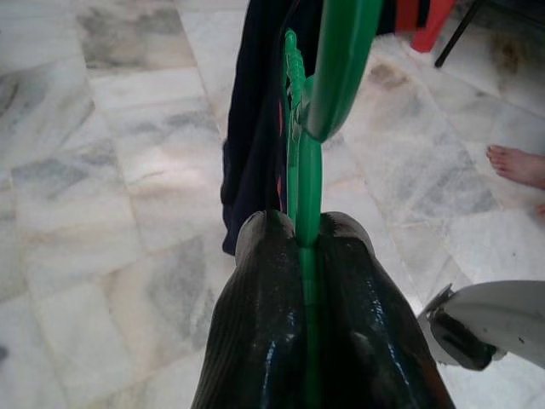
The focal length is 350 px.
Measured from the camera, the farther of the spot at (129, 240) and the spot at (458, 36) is the spot at (458, 36).
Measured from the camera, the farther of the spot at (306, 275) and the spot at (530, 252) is the spot at (530, 252).
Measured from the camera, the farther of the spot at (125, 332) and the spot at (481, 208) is the spot at (481, 208).
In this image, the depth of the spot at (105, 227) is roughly 82.1 centimetres.
